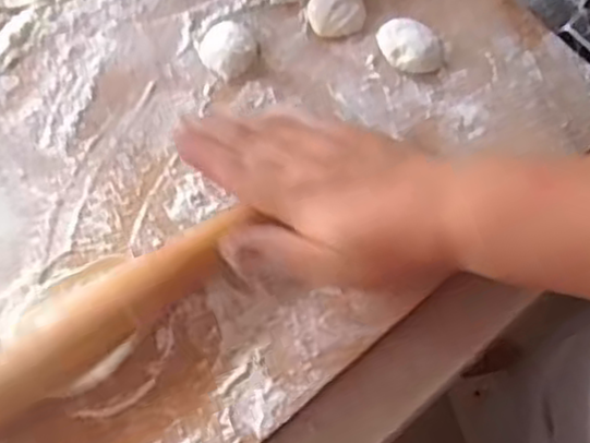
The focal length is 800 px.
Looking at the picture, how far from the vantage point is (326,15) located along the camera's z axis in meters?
0.461

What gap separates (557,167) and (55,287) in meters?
0.252

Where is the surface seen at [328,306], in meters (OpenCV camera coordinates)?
(0.019, 0.043, 0.411)

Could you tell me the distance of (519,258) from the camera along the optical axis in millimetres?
349

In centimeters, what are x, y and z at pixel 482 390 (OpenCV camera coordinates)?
(18.9, 16.7, 79.4)

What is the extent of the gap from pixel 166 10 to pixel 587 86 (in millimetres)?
247

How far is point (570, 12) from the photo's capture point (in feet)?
1.575

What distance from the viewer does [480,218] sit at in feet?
1.145

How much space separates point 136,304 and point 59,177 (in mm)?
95

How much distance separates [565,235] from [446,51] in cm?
15.9

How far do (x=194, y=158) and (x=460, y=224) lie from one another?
5.43 inches

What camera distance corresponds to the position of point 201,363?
40.3 cm

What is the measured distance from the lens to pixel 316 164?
15.41 inches

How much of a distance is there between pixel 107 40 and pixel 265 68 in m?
0.091

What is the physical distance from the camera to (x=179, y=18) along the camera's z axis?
0.468 m

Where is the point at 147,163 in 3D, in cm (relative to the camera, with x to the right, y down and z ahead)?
(-7.8, -3.2, 43.8)

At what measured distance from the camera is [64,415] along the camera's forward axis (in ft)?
1.285

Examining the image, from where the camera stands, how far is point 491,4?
471 millimetres
